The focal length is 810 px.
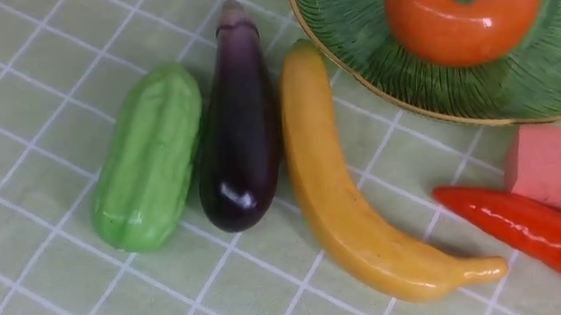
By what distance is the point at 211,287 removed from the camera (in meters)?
0.45

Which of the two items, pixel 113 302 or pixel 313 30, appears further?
pixel 313 30

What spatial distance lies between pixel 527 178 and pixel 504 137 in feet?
0.18

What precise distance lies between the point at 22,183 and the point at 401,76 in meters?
0.24

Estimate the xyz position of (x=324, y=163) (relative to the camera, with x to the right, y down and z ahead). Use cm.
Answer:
(2.5, 0.4, 45.2)

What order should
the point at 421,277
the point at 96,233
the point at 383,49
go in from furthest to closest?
1. the point at 383,49
2. the point at 96,233
3. the point at 421,277

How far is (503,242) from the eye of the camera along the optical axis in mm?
462

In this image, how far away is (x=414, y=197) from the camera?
18.78 inches

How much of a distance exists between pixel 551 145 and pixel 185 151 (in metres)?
0.20

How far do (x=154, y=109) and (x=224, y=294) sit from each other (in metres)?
0.11

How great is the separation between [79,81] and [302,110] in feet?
0.50

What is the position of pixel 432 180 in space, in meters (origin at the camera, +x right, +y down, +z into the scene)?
(0.090, 0.014, 0.482)

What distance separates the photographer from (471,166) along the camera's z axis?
0.49 m

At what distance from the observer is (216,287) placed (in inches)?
17.83

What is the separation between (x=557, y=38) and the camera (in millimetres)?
528

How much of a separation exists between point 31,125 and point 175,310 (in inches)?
6.15

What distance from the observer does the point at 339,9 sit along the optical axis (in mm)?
534

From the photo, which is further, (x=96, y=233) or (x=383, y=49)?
(x=383, y=49)

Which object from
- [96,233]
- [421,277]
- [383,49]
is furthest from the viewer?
[383,49]

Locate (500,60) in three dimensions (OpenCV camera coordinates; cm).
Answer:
(13.8, -6.1, 51.8)

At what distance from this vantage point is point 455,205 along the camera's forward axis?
1.520ft

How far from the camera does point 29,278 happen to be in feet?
1.50

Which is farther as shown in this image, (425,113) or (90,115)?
(90,115)
